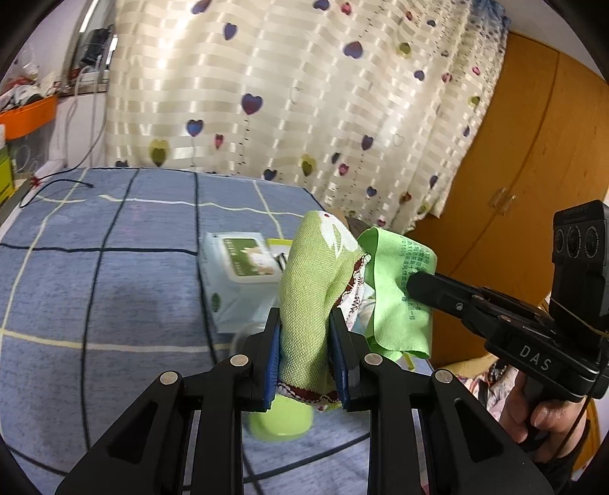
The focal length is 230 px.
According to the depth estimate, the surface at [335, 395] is 9.6cm from the camera.
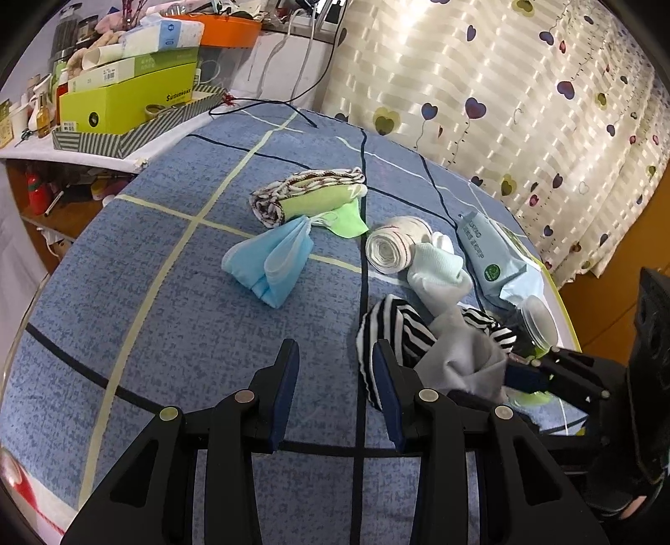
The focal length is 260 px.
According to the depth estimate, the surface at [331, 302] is 20.6cm from the camera.
